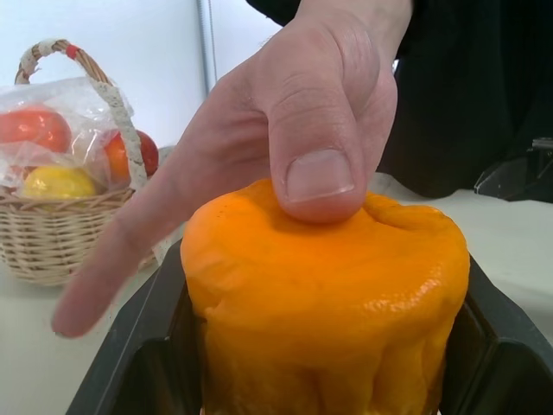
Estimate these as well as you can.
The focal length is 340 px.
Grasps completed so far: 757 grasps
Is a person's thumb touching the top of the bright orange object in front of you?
Yes, it is.
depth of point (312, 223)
71 mm.
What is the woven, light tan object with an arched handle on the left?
A wicker basket
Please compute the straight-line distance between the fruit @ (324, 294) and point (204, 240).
25 mm.
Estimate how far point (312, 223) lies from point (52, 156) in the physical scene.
347 mm.
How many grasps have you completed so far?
I have completed 757 grasps so far.
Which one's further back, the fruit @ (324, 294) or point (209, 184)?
Point (209, 184).
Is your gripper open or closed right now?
Open, with its jaws apart
